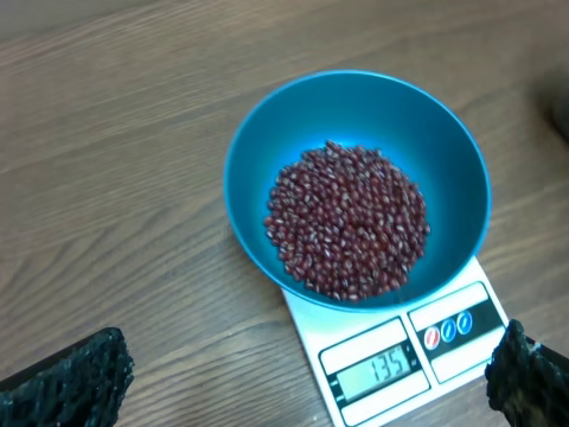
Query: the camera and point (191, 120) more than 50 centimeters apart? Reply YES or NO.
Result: NO
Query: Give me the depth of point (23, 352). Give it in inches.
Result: That's 11.8 inches.
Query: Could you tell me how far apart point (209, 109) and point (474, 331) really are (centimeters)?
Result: ~30.9 centimeters
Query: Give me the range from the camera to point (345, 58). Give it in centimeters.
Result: That's 41.0 centimeters.
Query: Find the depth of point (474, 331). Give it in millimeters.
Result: It's roughly 278 millimeters from the lens.
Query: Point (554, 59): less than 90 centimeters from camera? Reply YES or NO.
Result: YES
